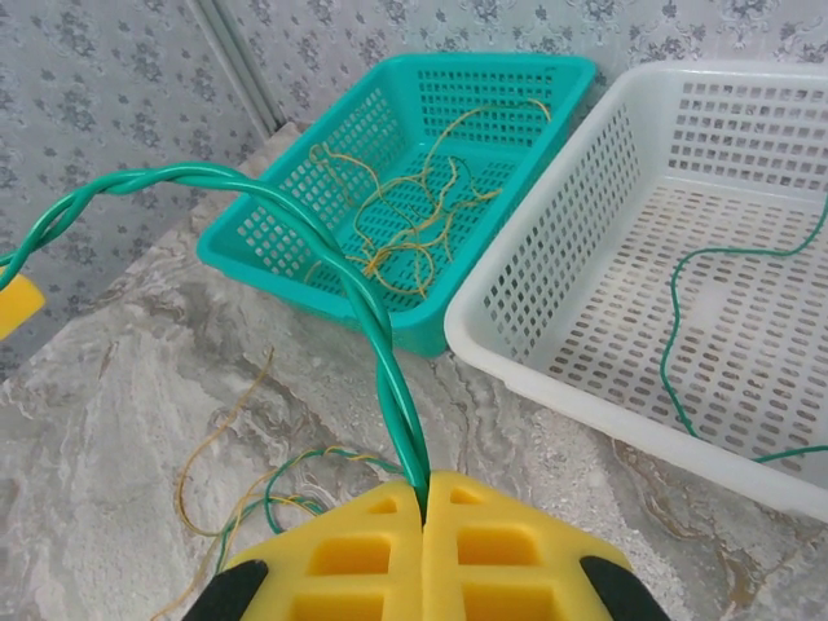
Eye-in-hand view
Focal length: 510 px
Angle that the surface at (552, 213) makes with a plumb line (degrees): 13
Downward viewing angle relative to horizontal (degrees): 48
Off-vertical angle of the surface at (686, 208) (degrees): 89
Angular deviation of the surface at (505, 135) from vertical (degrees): 15
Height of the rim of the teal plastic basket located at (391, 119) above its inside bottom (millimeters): 100
